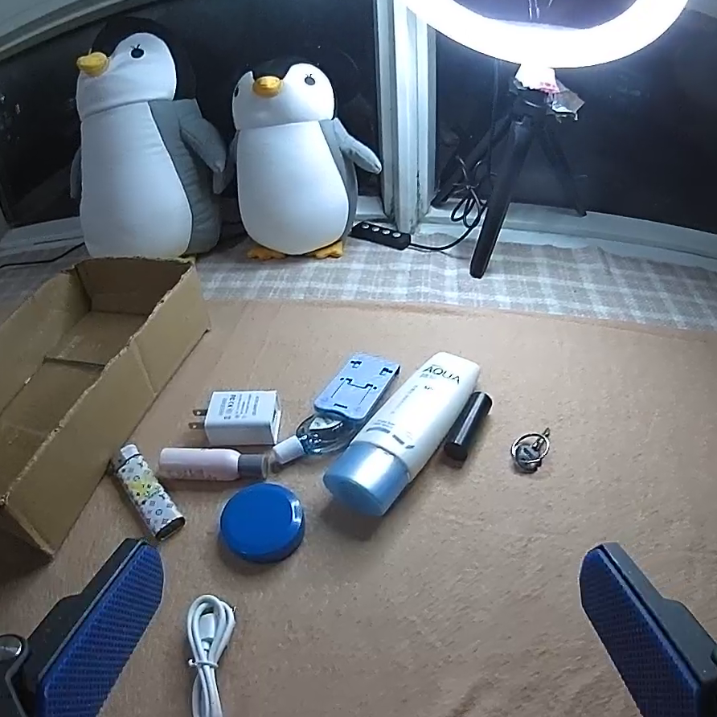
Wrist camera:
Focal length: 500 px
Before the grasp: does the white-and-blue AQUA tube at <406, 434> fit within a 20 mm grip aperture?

no

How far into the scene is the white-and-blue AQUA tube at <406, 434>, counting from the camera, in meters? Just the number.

0.299

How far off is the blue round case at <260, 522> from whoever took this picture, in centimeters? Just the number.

27.6

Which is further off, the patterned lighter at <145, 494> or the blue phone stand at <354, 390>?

blue phone stand

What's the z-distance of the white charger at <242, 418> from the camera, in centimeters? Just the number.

32.1

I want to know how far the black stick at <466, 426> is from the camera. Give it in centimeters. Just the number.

31.9

